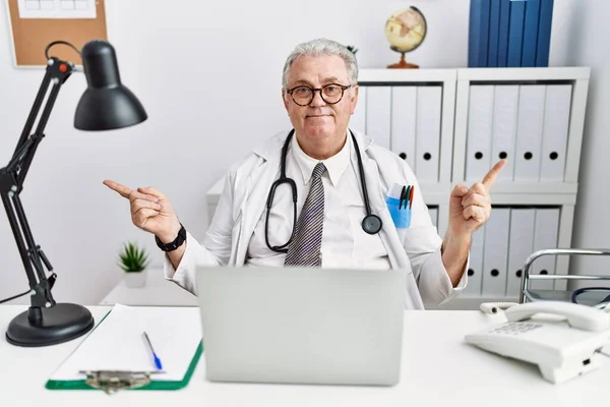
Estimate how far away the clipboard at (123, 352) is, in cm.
99.0
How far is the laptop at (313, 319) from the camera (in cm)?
82.7
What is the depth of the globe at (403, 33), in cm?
215.4
